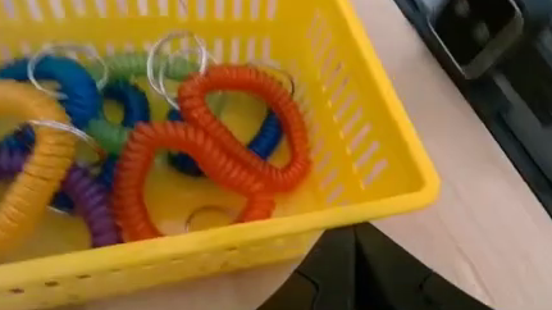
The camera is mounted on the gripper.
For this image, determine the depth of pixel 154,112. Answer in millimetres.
roughly 174 millimetres
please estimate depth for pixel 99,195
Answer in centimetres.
roughly 13.5 centimetres
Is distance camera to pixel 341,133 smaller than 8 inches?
yes
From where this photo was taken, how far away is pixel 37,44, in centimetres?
roughly 16.5 centimetres
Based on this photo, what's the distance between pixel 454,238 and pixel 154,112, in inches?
roughly 5.3 inches
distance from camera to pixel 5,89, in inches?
roughly 5.2 inches
